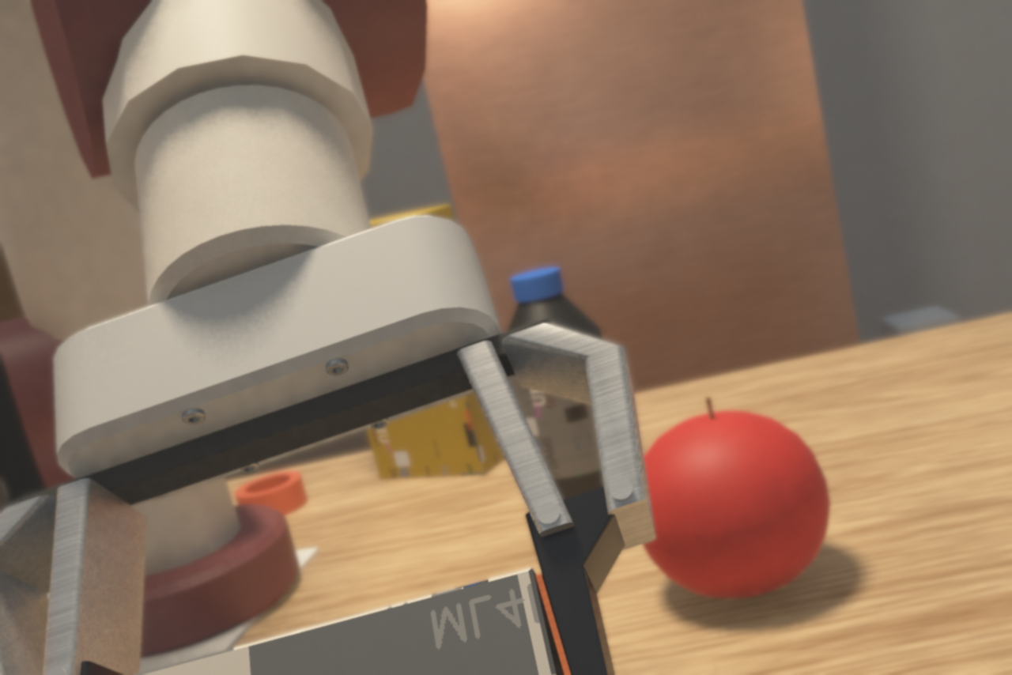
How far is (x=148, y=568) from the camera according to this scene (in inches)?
21.06

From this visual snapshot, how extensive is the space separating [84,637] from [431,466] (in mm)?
495

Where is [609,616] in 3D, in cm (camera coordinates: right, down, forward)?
(4.6, 12.3, 45.7)

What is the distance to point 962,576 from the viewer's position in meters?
0.42

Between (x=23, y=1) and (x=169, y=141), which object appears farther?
(x=23, y=1)

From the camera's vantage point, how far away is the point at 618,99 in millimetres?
1659

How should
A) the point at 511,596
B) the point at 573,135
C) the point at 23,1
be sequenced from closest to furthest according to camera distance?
1. the point at 511,596
2. the point at 23,1
3. the point at 573,135

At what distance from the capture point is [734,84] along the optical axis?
1.65 metres

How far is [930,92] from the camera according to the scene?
3175 mm

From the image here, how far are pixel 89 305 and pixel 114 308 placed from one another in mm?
11

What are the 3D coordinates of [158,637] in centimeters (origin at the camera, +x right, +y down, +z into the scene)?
(-17.3, 14.9, 51.5)

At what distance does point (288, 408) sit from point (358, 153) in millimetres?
91

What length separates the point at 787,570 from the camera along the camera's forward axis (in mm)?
420

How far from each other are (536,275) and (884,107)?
2962 mm

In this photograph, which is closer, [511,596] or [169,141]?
[511,596]

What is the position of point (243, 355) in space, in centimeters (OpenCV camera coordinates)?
(-5.8, 0.4, 22.9)

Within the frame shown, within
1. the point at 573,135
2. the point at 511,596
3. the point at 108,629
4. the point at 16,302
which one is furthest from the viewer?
the point at 16,302

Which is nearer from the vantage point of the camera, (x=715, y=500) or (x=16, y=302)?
(x=715, y=500)

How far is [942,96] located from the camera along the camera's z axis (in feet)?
10.39

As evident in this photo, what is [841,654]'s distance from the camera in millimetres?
386

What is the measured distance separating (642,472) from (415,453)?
51.6 cm

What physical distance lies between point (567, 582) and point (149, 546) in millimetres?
391

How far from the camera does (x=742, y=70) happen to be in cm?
164.4
